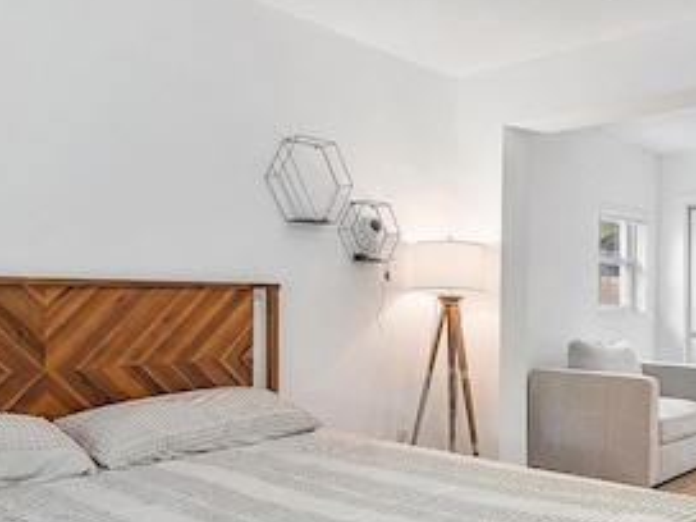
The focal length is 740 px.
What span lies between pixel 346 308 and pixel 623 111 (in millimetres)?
1703

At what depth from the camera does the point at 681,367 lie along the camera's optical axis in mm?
5096

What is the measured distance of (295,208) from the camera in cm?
352

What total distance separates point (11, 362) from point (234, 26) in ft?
5.38

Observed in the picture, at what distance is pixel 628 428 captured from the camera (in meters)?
4.03

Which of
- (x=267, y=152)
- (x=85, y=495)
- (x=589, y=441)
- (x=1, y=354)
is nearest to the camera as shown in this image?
(x=85, y=495)

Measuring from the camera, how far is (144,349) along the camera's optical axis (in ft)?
9.72

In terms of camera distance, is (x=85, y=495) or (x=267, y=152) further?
(x=267, y=152)

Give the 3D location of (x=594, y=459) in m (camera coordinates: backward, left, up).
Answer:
(-4.15, -1.46, -1.17)

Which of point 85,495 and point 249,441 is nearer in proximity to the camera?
point 85,495

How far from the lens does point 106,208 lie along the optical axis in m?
2.94

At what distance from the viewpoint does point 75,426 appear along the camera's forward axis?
2594 mm

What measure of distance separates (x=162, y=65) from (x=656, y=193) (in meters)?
4.57

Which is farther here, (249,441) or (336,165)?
(336,165)

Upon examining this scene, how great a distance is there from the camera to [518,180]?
411cm

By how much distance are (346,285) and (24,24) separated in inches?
67.3

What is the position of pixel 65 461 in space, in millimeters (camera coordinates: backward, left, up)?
(-2275, 820, -602)

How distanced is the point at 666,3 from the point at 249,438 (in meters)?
2.51

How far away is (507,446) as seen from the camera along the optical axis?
4020 millimetres

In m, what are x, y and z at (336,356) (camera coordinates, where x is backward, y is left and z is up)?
(-3.64, 0.04, -0.48)

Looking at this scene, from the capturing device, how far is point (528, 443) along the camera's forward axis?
445 cm

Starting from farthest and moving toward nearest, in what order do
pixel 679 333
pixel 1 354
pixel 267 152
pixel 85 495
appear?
pixel 679 333 > pixel 267 152 > pixel 1 354 > pixel 85 495

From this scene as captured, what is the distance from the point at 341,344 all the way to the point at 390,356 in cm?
34
